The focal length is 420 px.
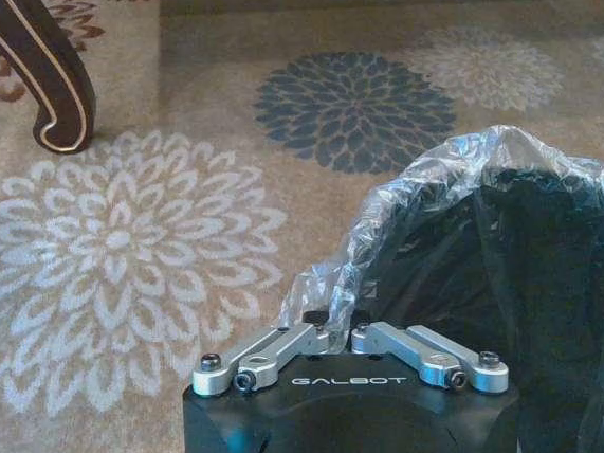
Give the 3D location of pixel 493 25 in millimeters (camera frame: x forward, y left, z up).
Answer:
(1000, -471, 493)

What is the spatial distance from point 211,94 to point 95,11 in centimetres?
43.1

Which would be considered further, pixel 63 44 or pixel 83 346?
pixel 63 44

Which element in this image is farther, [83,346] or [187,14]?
[187,14]

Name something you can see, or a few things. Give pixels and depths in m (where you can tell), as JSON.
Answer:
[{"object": "curved table leg", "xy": [37, 69], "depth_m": 0.562}, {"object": "crinkled clear liner", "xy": [471, 175]}]

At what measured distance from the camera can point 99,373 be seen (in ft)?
1.521

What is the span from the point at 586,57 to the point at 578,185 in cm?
97.1

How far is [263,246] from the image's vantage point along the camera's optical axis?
577mm

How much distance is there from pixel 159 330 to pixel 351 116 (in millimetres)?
490

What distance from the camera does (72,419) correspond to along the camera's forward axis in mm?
434

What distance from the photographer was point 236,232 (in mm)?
589

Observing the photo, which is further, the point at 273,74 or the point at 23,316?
the point at 273,74

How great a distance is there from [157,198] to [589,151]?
0.742m

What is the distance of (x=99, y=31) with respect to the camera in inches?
35.61

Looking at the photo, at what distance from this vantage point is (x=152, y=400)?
44.8 centimetres

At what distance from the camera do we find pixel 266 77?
0.823 meters

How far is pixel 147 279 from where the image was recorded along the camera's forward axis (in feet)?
1.763

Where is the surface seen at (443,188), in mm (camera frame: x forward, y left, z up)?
(204, -70, 19)
